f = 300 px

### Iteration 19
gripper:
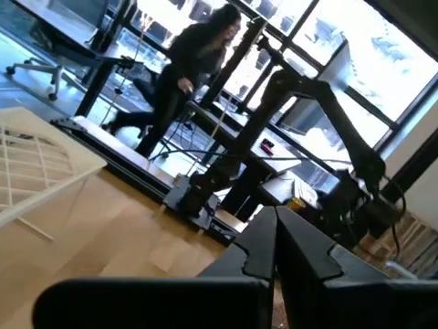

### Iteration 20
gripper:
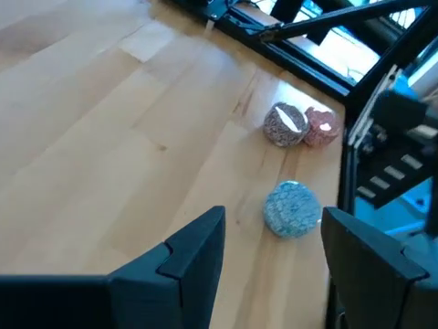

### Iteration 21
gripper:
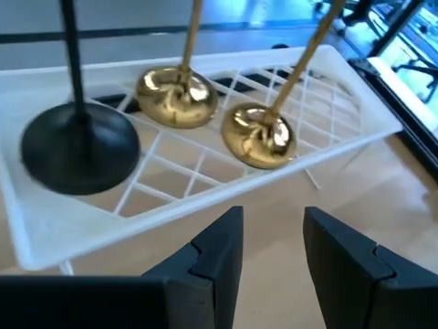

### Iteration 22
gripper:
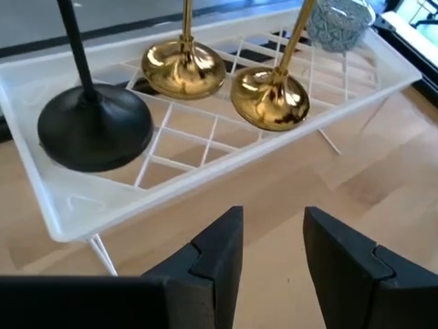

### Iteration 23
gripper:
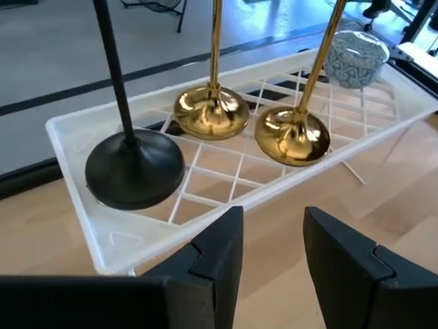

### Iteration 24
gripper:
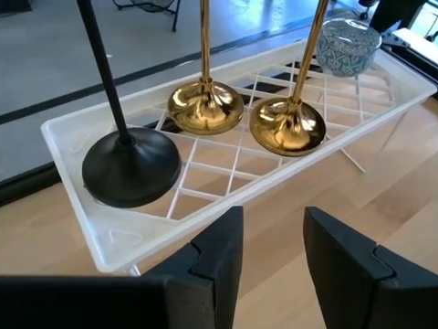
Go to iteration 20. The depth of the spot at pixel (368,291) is 6.9 centimetres.
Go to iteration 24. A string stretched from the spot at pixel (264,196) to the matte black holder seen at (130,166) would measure 22.3 centimetres.
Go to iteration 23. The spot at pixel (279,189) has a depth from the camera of 21.9 centimetres.
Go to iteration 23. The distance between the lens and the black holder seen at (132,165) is 20.3 centimetres.
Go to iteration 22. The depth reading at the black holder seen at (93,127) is 18.3 centimetres.
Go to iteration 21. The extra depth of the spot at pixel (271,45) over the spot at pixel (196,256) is 207.3 centimetres.
